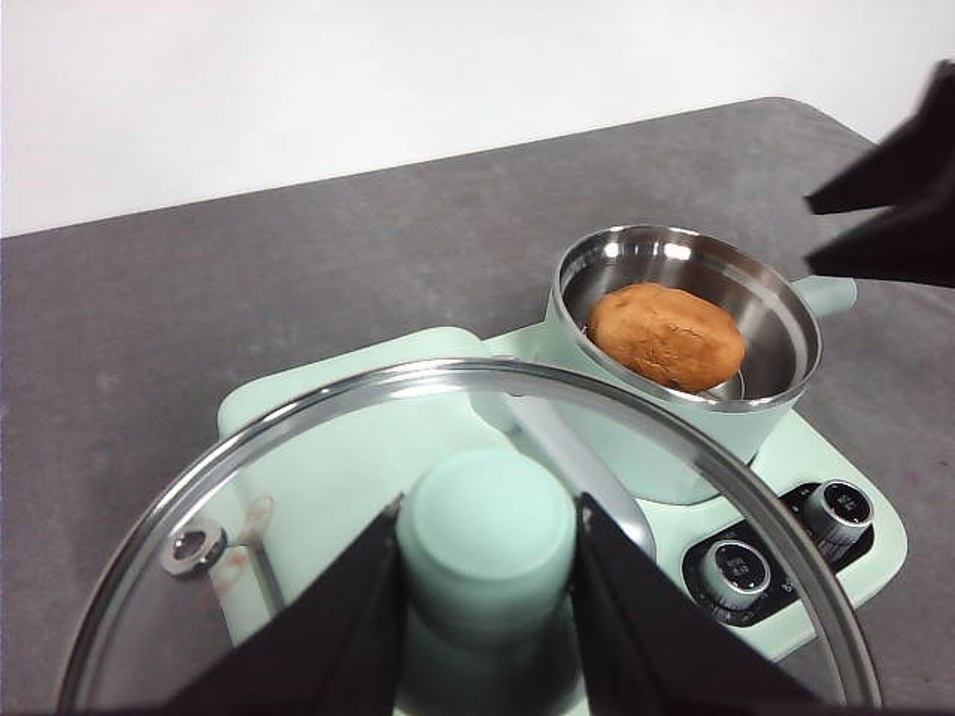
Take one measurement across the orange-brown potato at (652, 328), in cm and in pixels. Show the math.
Real span ≈ 9.2 cm
Edge pixels: (595, 304), (740, 366)
Apparent span = sqrt((740 - 595)^2 + (366 - 304)^2) = 158 px
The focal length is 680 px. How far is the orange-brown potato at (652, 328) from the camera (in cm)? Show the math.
Depth = focal length * real span / apparent span = 680 * 9.2 / 158 = 39.6 cm
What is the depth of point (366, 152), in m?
0.702
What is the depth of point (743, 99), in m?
0.957
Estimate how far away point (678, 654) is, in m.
0.074
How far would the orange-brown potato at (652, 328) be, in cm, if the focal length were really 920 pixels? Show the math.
Depth = focal length * real span / apparent span = 920 * 9.2 / 158 = 53.6 cm
